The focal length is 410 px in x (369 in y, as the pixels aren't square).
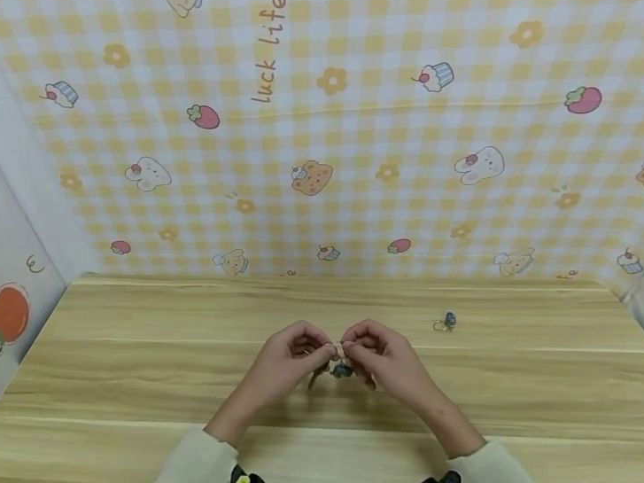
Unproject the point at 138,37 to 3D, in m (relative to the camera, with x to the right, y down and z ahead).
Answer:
(-0.226, -0.281, 0.468)

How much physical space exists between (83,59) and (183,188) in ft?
0.80

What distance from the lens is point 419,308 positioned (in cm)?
75.6

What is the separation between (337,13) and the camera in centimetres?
48.0

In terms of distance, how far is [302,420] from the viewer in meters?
0.59

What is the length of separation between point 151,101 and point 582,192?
2.168 feet

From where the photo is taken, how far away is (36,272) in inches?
26.64

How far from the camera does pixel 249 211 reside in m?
0.68

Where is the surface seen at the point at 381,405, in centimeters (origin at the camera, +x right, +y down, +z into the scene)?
(8.0, 25.4, 61.8)

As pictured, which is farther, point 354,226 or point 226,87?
point 354,226

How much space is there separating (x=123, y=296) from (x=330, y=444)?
0.45 m

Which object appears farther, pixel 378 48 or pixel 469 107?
pixel 469 107

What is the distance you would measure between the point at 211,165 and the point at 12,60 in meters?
0.30

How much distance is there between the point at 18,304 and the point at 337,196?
1.854 feet

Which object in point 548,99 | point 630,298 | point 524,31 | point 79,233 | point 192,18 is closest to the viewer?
point 192,18

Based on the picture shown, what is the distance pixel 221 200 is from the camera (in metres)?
0.66

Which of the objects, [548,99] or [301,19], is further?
[548,99]

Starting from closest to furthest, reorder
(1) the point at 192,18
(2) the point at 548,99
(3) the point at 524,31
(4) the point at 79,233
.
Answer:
(1) the point at 192,18, (3) the point at 524,31, (2) the point at 548,99, (4) the point at 79,233

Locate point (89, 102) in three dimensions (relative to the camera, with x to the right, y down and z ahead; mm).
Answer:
(-325, -215, 526)

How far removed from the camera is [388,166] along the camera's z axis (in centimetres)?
64.6

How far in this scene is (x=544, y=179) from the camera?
669mm

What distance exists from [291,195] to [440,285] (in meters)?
0.35

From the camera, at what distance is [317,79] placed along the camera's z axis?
0.53 meters
